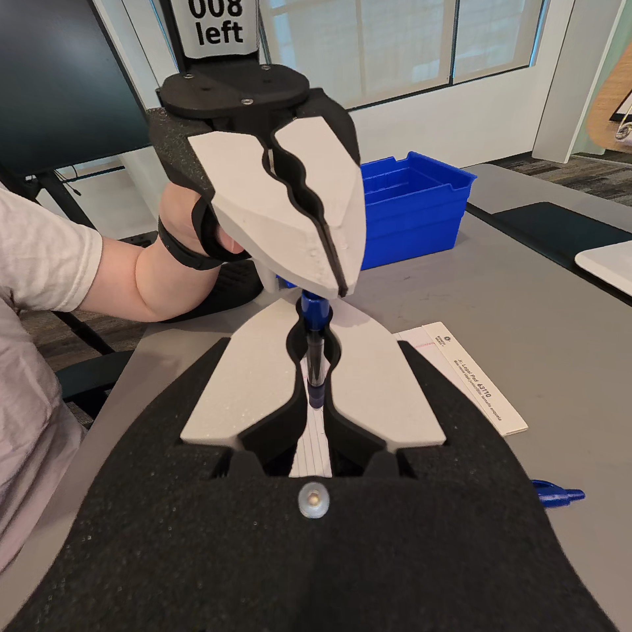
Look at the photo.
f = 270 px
> From the camera's point of view, which is nearer: the blue bin at column 410, row 212 or the spot at pixel column 196, row 210?
the spot at pixel column 196, row 210
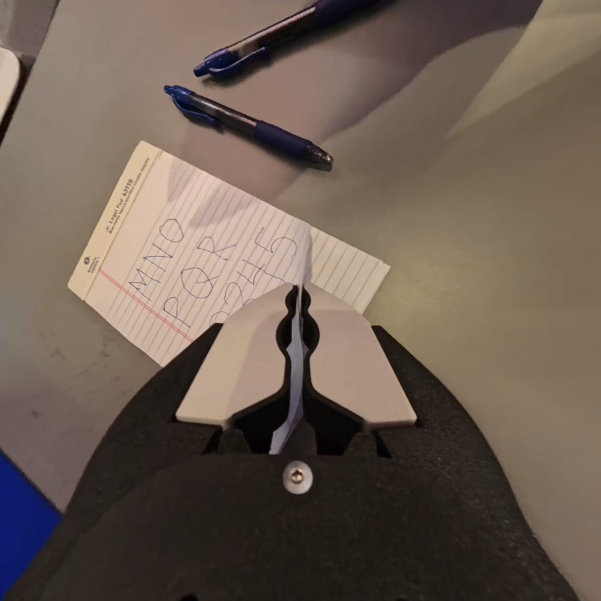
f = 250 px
> From the camera's point of view, which is nearer: the spot at pixel column 259, row 299 or the lined notepad at column 344, row 269?
the spot at pixel column 259, row 299
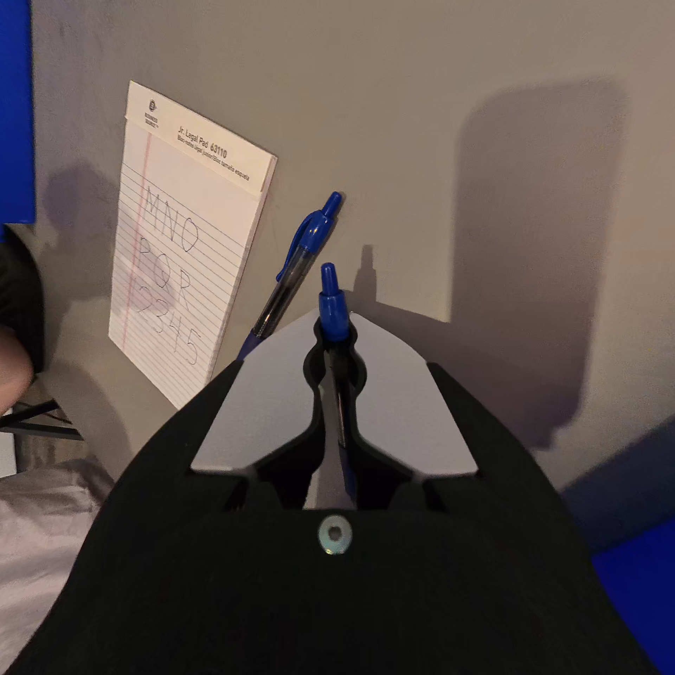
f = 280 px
> From the camera's point of view, which is nearer: the spot at pixel column 145, row 240 or the blue retractable pen at column 330, row 310?
the blue retractable pen at column 330, row 310
